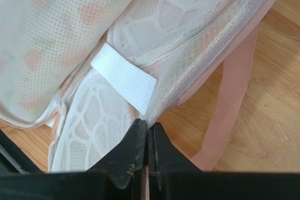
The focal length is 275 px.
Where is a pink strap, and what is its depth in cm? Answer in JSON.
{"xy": [229, 109], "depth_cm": 24.9}
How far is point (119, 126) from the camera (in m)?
0.225
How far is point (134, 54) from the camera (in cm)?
22.2
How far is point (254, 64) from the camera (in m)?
0.244
